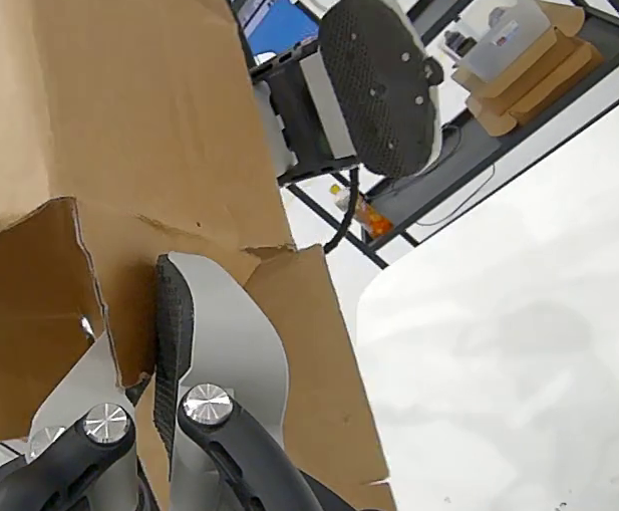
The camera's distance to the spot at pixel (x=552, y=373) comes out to 14.7 inches.
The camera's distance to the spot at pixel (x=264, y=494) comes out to 2.8 inches.
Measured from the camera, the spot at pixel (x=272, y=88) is 7.5 inches away.
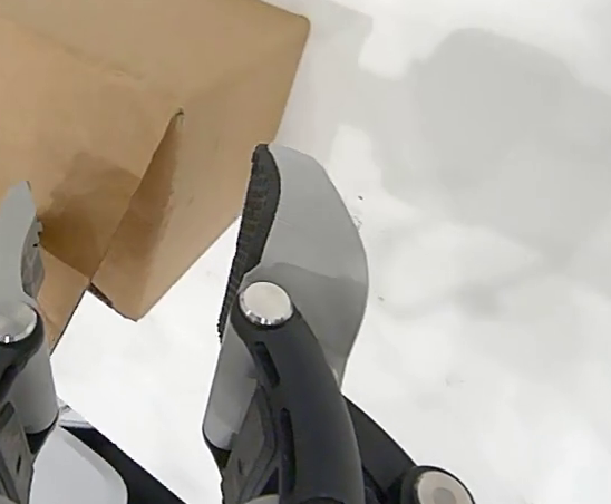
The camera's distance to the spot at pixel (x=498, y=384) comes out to 8.7 inches.
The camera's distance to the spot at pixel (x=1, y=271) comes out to 3.6 inches.
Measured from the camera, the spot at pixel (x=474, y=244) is 7.6 inches away.
